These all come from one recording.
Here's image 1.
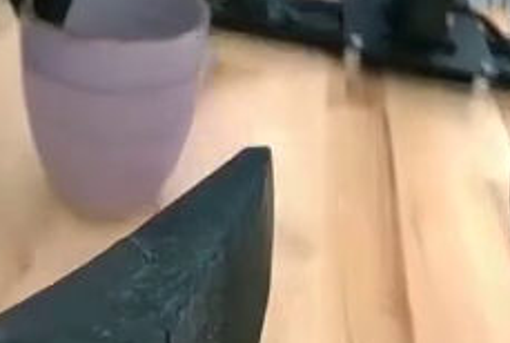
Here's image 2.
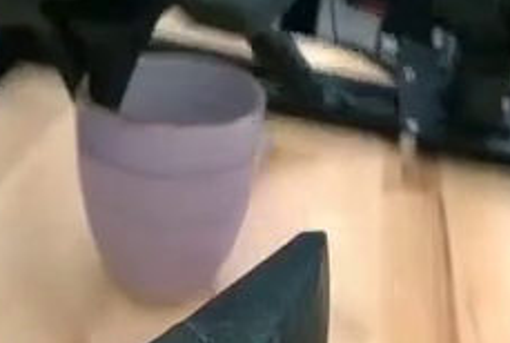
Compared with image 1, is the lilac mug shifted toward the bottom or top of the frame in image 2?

bottom

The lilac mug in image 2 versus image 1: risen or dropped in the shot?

dropped

